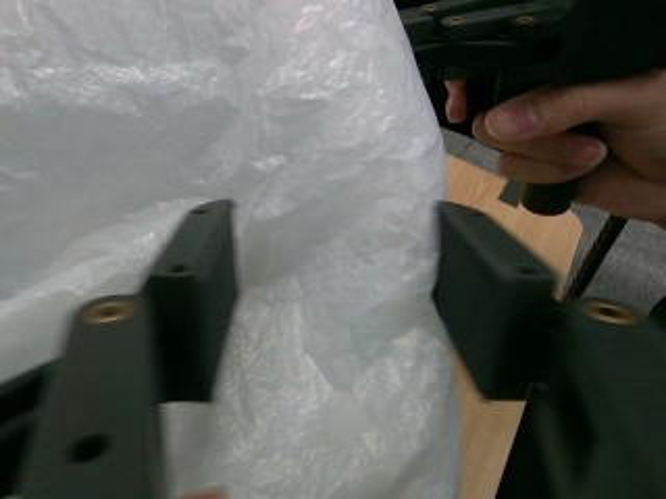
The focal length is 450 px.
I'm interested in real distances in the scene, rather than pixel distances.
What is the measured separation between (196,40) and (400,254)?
0.279ft

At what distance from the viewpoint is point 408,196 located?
4.20 inches

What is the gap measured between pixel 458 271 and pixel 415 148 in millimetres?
33

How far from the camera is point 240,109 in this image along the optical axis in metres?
0.124

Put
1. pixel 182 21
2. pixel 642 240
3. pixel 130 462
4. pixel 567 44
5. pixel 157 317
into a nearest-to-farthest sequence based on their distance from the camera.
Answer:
pixel 130 462
pixel 157 317
pixel 182 21
pixel 567 44
pixel 642 240

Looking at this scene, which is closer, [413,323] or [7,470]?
[7,470]

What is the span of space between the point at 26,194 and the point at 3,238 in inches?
0.54

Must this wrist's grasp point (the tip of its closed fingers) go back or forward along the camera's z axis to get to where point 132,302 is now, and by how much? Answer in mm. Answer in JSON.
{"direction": "back", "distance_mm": 35}

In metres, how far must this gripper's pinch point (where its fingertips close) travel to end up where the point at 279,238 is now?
0.012

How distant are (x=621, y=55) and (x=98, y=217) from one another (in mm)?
182

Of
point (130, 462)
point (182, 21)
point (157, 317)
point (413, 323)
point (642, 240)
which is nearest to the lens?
point (130, 462)

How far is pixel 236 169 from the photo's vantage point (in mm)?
122

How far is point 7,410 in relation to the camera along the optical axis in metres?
0.063

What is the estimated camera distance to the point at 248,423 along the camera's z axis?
3.95 inches

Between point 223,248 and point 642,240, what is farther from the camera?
point 642,240

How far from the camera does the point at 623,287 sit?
1.354 m

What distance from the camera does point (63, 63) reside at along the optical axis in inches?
4.75

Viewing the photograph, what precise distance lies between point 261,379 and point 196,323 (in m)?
0.032

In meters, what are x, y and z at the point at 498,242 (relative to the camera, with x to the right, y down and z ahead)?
(0.032, -0.001, 0.089)

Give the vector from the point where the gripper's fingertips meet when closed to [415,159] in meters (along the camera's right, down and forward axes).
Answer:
(0.021, -0.017, 0.001)

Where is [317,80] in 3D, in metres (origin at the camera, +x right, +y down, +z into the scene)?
(-0.004, -0.044, 0.116)

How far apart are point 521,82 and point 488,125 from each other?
0.061 ft

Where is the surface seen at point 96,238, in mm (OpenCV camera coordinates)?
(-68, -3, 125)

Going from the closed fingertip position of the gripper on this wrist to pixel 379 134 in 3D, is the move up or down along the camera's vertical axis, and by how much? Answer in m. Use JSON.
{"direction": "up", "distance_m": 0.023}

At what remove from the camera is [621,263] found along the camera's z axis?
1410mm

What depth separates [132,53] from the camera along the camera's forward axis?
125 mm

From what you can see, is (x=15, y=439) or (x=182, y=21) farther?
(x=182, y=21)
